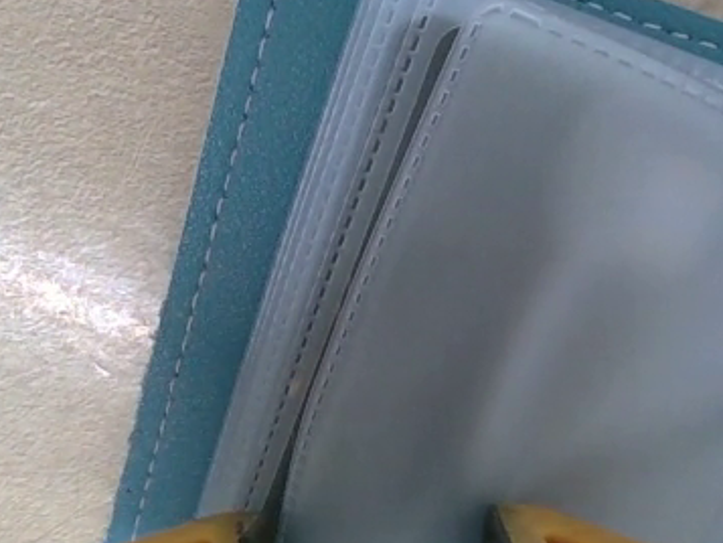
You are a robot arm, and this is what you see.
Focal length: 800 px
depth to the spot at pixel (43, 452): 106 millimetres
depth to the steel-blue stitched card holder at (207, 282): 92 millimetres
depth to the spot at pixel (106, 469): 106 millimetres
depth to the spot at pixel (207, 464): 99 millimetres
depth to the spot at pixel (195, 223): 92 millimetres
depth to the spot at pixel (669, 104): 75 millimetres
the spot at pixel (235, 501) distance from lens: 97 millimetres
